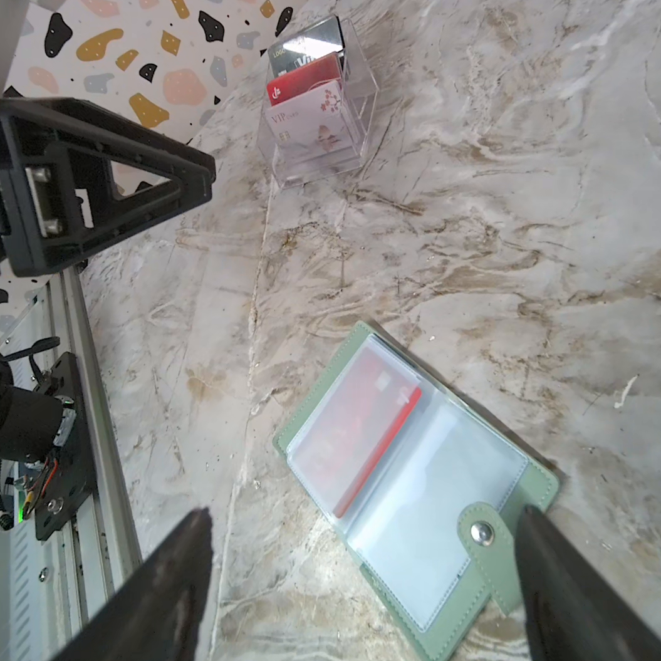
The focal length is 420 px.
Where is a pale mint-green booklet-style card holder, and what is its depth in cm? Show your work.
Pixel: (420, 483)
Endpoints: (357, 561), (479, 415)
Apparent size = √((479 − 357)² + (561 − 415)²) = 190 px
Physical size ≈ 10.1 cm
Distance from the camera = focal length × physical size / apparent size = 420 × 10.1 / 190 = 22.3 cm
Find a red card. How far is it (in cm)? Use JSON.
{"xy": [324, 70], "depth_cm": 39.2}
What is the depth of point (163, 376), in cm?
40.7
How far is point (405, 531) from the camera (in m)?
0.226
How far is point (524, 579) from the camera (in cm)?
8.8
